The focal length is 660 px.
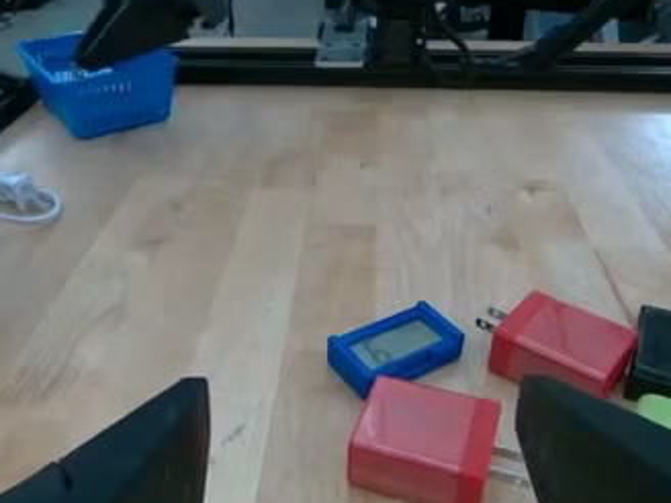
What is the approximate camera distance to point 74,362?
334 mm

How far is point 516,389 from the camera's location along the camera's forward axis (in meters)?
0.32

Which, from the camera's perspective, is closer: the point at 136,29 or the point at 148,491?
the point at 148,491

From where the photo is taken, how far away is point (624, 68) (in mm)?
689

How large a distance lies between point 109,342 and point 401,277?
0.17 metres

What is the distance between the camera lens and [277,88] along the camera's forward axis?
68.6 centimetres

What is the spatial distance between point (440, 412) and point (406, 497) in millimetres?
37

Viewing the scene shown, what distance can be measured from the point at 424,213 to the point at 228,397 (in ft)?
0.70

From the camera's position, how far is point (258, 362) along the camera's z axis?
336 mm

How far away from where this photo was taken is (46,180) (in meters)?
0.51

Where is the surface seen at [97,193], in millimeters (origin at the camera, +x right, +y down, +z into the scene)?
(-180, -44, 493)

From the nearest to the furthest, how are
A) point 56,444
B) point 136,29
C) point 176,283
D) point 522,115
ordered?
1. point 56,444
2. point 176,283
3. point 136,29
4. point 522,115

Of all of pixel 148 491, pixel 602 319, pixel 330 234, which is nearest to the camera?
pixel 148 491

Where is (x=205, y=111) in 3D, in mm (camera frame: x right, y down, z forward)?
(-125, -134, 637)

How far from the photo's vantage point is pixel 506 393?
12.62 inches

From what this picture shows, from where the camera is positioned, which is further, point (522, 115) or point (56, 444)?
point (522, 115)

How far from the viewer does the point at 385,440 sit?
0.26 m

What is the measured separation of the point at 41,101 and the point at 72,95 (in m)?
0.11

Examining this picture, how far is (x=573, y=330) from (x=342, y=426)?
0.393ft

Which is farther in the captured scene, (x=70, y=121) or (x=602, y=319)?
(x=70, y=121)

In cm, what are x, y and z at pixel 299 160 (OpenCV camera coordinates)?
(-3.0, -7.3, 54.3)

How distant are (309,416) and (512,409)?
9.5 cm

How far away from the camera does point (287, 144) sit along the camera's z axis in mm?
571
